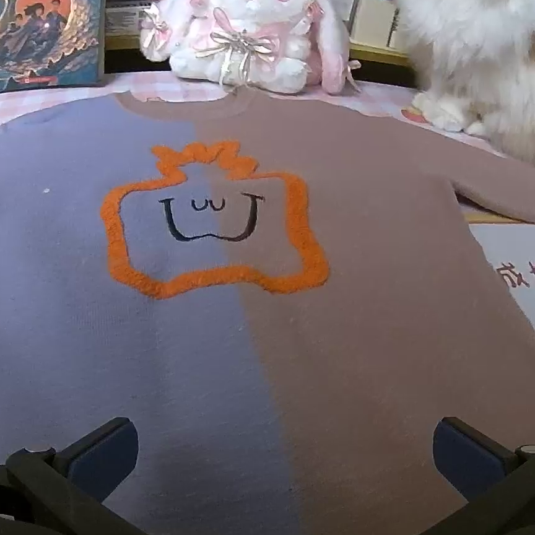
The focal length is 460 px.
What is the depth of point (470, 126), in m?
0.494
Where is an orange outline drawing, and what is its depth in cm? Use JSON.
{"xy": [314, 275], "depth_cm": 27.4}
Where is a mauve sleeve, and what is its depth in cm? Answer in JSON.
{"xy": [503, 185], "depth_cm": 41.2}
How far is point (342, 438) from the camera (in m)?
0.199
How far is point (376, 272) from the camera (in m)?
0.285
